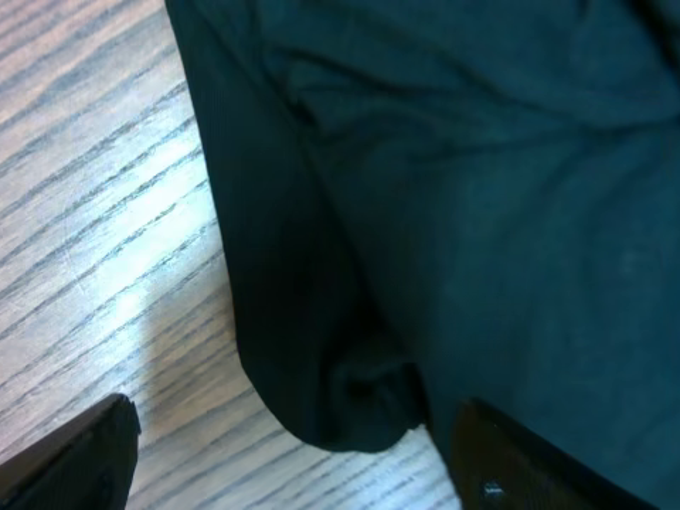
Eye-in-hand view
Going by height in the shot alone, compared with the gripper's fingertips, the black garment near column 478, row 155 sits higher.
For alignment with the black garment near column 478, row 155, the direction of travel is right.
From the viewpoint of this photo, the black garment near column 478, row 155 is 13.5 cm away.
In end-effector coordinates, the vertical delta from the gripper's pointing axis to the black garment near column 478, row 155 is 4.1 cm up.
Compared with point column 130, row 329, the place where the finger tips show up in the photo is lower.
